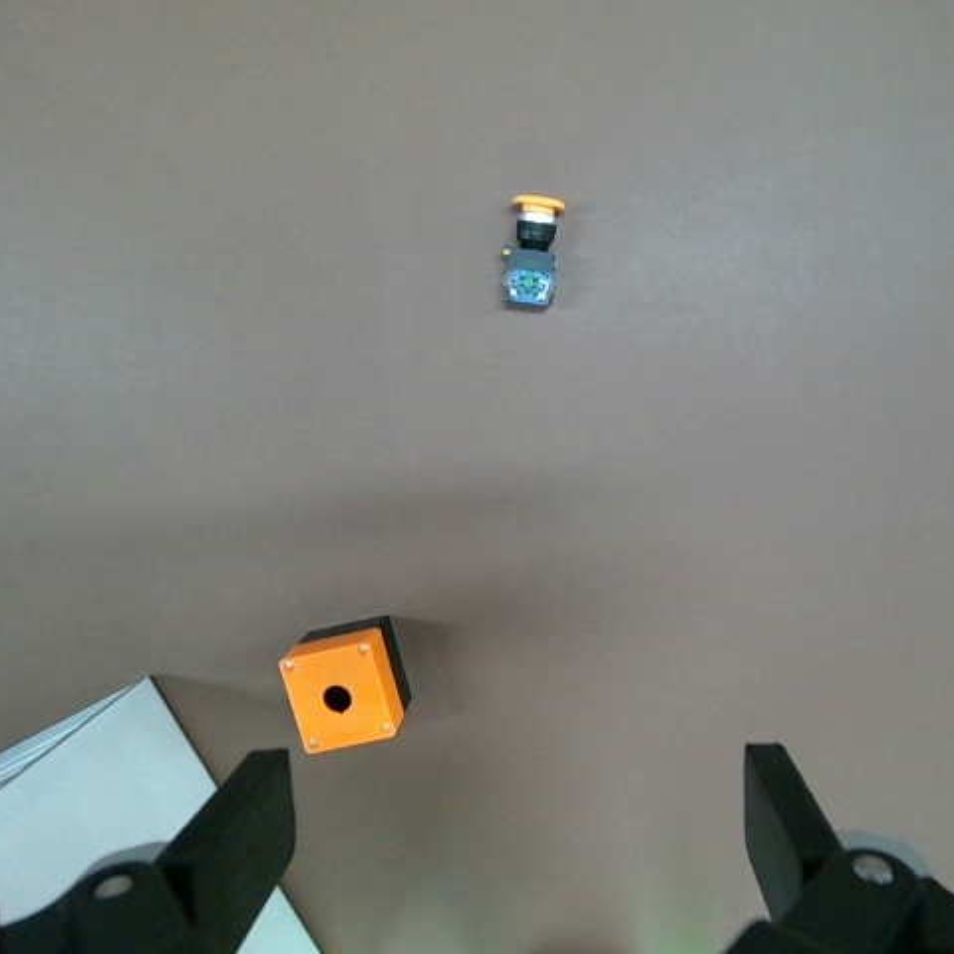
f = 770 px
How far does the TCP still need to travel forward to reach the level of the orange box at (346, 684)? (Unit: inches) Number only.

15.4

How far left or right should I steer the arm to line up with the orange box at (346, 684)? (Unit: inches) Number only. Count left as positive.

5.9

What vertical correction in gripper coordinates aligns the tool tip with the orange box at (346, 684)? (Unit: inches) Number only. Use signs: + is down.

5.4

